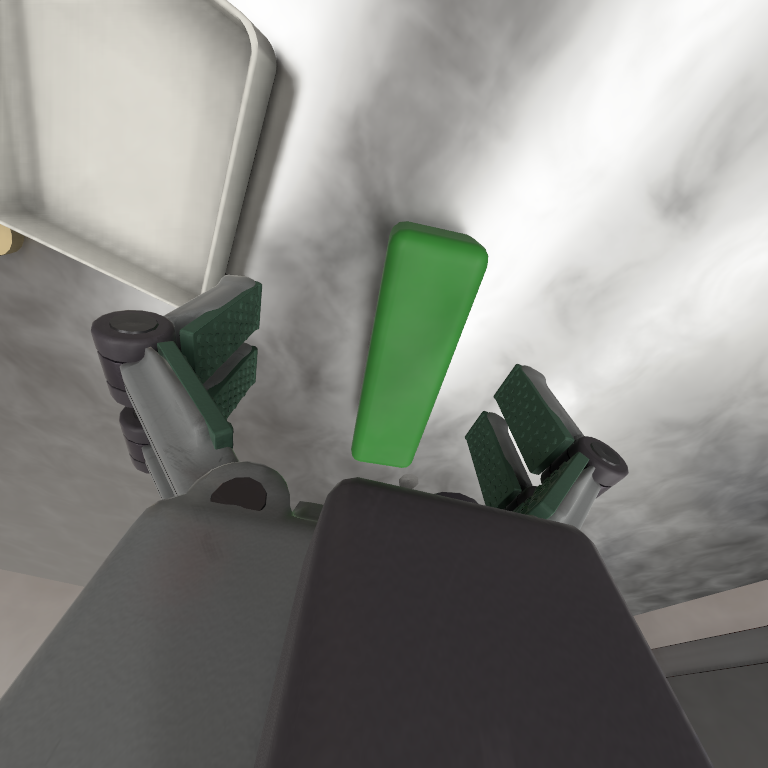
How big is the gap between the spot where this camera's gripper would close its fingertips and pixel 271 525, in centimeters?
9.8

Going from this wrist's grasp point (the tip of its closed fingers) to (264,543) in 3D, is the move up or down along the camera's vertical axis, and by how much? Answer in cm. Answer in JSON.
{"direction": "down", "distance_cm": 2.8}

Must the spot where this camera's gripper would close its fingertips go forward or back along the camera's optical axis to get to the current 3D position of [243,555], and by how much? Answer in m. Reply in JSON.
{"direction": "back", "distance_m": 0.097}

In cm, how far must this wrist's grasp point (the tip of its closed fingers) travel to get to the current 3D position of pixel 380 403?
9.1

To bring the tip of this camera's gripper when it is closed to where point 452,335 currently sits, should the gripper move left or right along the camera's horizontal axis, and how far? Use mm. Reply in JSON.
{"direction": "right", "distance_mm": 46}

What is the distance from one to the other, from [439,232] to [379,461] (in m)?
0.190

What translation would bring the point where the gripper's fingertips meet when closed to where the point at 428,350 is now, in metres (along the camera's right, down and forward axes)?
(0.032, -0.017, 0.059)

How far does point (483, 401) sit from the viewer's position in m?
0.283

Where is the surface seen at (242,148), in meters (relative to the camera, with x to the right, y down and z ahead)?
(-0.077, -0.128, 0.156)

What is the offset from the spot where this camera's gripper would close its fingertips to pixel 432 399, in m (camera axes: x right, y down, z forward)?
(0.039, 0.017, 0.085)

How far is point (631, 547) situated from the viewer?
1.436 ft

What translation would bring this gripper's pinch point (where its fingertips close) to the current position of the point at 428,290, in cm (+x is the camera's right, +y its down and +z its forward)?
(2.8, -5.0, 3.5)

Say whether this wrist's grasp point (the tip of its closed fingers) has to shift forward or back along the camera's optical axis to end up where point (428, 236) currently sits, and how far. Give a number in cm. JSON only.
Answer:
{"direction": "forward", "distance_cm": 2.3}

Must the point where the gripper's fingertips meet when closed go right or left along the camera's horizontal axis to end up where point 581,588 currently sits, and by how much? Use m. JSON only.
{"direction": "right", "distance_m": 0.020}

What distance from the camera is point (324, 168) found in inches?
7.05

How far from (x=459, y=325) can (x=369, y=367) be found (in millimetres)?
69

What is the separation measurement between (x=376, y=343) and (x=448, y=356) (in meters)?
0.050

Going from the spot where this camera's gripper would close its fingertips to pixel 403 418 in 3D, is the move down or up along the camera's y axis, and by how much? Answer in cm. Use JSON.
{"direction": "down", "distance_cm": 3.3}

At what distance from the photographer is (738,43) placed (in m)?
0.143

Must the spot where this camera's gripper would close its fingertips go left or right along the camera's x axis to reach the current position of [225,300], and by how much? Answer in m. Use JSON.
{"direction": "left", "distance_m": 0.050}
